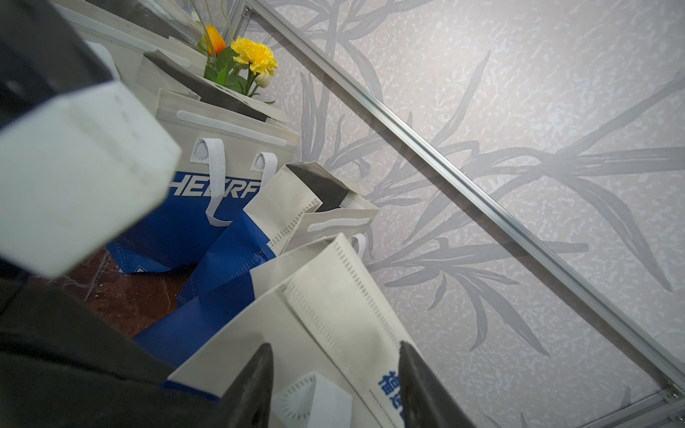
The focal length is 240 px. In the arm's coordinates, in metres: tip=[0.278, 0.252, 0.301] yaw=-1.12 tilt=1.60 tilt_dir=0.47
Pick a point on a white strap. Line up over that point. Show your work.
White strap: at (358, 237)
Where the gripper would land: (292, 400)
Gap right in the picture ~ 0.072 m
Gap up in the picture ~ 0.236 m
Picture right, in the arm's axes = (cos(yaw), sin(yaw)) = (cos(-1.12), sin(-1.12)) = (0.436, -0.900)
Picture up, in the arm's axes = (-sin(yaw), cos(yaw)) = (0.900, 0.436)
Move = gap right * picture right + gap up * picture up = 0.072 * (0.436, -0.900) + 0.236 * (0.900, 0.436) = (0.244, 0.038) m
New position = tip + move = (0.278, 0.252) + (0.244, 0.038) = (0.522, 0.290) m
Length of the move = sqrt(0.244**2 + 0.038**2) = 0.247 m
Lined up before moving (within 0.02 m)? 0.247 >= 0.02, so no
